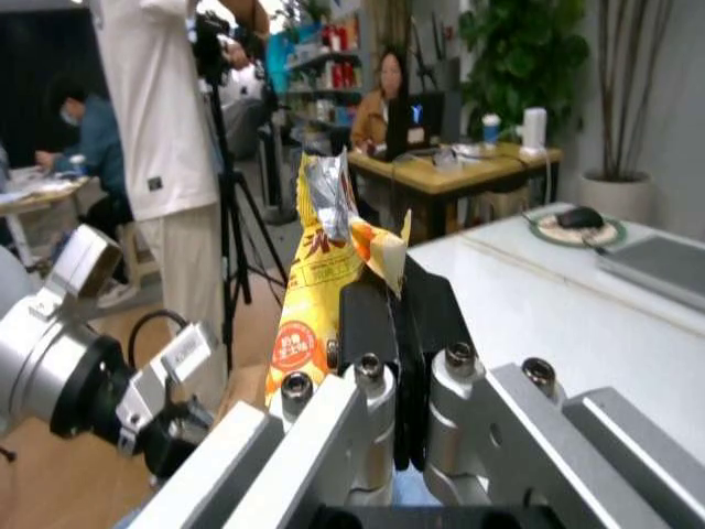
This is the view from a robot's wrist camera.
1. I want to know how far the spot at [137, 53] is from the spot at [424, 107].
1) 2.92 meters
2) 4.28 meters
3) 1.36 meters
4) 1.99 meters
3)
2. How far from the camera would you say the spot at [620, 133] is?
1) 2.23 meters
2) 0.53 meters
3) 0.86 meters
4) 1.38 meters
1)
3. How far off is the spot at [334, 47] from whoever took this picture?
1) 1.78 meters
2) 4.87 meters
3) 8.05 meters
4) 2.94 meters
4)
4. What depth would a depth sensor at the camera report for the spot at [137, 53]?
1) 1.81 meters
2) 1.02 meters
2)
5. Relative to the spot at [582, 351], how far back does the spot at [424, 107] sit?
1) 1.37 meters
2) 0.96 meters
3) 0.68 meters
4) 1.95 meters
1)
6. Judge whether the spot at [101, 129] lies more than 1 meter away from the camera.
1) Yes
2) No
1)
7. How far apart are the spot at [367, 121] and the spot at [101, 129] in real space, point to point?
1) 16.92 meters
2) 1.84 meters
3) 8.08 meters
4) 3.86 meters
2)
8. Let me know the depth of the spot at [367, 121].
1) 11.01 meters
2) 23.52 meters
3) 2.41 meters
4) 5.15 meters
3)
